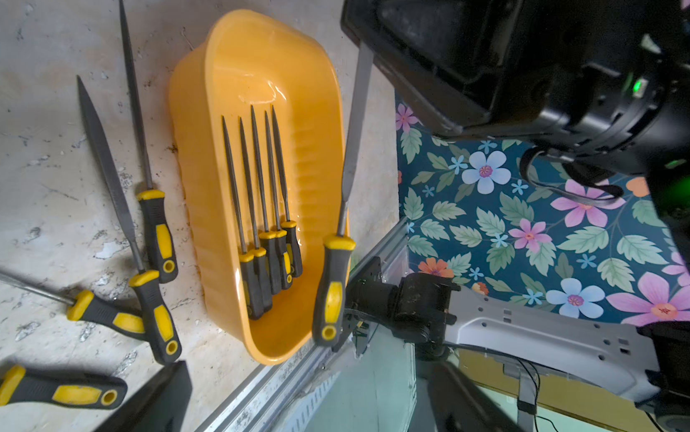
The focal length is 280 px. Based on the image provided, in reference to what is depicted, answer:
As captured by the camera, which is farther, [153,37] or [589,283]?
[589,283]

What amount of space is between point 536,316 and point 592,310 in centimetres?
39.6

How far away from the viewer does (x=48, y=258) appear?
139 mm

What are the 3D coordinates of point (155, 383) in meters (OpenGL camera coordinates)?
(-0.058, -0.048, -0.079)

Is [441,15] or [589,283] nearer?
[441,15]

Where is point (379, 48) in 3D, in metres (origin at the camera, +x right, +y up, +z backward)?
(0.013, 0.062, -0.114)

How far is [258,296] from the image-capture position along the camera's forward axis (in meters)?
0.262

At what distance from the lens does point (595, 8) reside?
0.102 m

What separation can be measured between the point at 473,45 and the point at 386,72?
0.035m

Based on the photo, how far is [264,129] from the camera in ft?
0.926

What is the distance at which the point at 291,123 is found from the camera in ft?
1.012

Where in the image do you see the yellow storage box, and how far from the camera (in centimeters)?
(255, 66), 25.5 centimeters

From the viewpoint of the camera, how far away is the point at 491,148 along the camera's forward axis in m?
0.626

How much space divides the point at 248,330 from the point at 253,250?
89 millimetres

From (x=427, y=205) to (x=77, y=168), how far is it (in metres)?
0.672

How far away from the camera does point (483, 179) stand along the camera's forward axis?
649mm

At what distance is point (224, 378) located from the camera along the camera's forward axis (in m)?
0.255

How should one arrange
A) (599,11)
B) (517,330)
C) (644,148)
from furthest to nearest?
1. (517,330)
2. (644,148)
3. (599,11)
